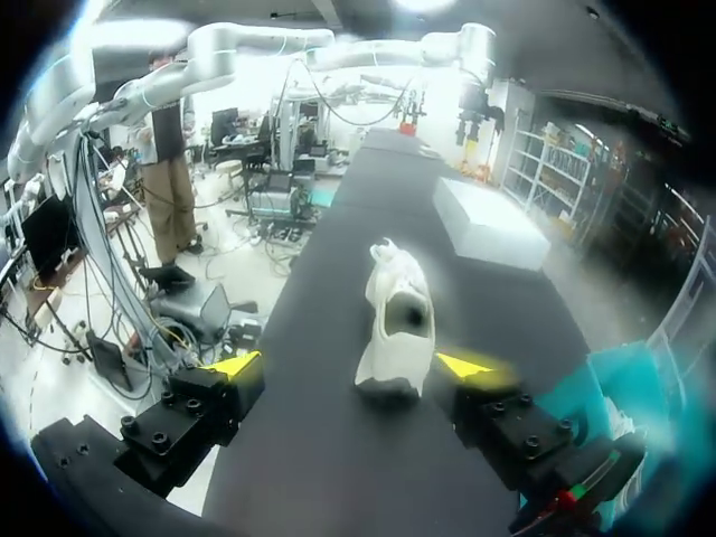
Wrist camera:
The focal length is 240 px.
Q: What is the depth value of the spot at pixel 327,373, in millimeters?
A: It's 302 millimeters away.
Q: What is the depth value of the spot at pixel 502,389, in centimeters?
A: Roughly 6.1 centimeters from the viewpoint.
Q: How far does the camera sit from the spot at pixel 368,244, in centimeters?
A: Around 56.0 centimeters.
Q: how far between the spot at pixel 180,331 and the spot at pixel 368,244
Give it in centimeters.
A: Somewhere around 95.4 centimeters.
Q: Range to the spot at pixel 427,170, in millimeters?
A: Close to 1253 millimeters.
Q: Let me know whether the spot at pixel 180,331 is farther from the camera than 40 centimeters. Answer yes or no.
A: yes
